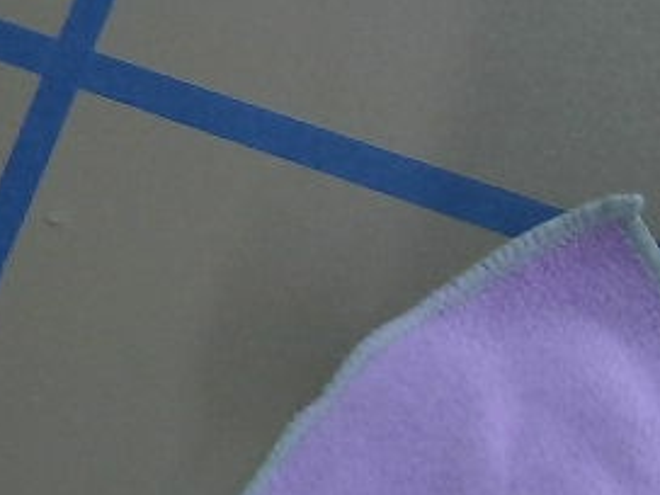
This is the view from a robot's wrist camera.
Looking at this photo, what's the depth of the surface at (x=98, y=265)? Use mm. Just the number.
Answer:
270
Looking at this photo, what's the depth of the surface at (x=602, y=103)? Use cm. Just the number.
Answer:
25.7
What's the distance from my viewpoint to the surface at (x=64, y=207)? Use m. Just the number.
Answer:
0.274
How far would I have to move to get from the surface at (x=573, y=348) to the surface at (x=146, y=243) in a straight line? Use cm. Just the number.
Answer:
10.3
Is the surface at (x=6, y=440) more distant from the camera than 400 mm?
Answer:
No.
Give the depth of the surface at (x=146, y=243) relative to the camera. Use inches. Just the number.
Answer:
10.6
